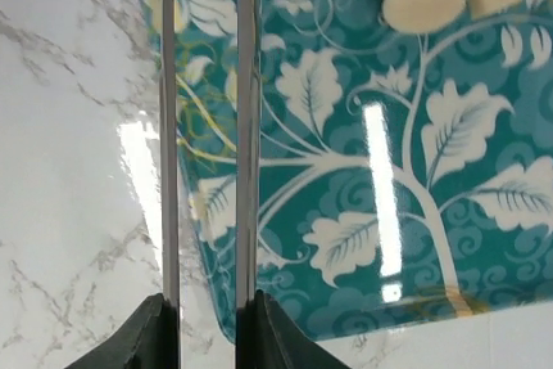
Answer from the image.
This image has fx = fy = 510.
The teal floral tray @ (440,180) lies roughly 19.6 cm from the fingertips.
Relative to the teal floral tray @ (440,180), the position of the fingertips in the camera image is lower.
